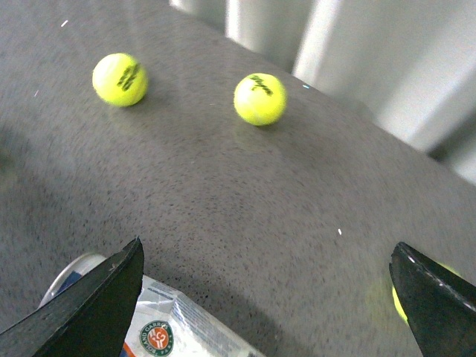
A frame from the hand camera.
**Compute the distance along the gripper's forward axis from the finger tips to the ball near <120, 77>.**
323 mm

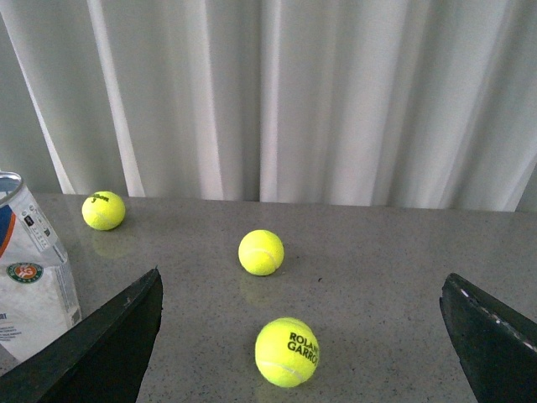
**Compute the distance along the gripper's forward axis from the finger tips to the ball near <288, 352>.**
139 mm

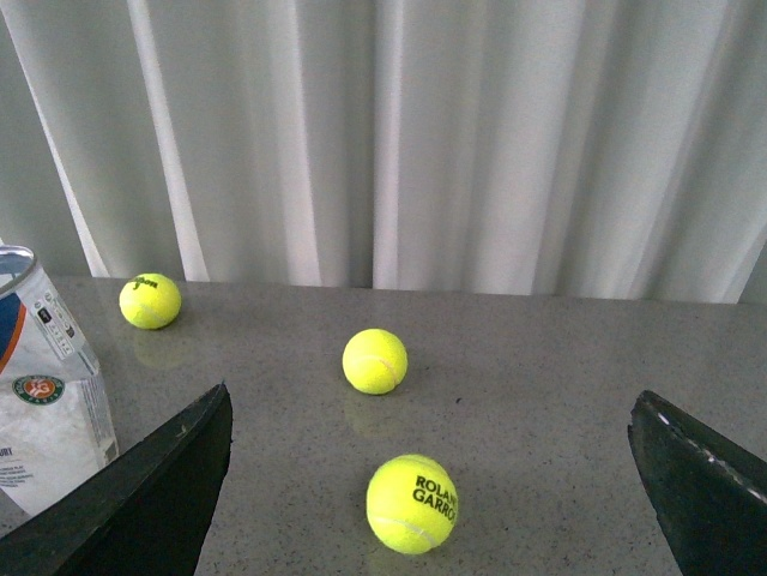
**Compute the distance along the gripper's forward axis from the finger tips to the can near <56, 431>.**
153 mm

